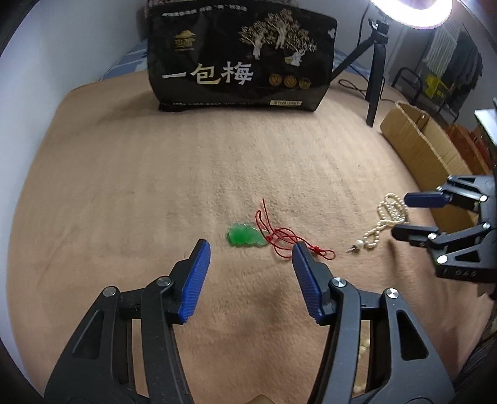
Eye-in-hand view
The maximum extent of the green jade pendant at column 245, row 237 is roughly 2.8 cm.
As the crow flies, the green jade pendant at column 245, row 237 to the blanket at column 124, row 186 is 12.5 cm.
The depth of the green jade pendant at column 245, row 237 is 14.7 cm.
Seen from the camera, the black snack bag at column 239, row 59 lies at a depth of 18.8 cm.
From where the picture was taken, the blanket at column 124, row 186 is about 15.7 cm away.
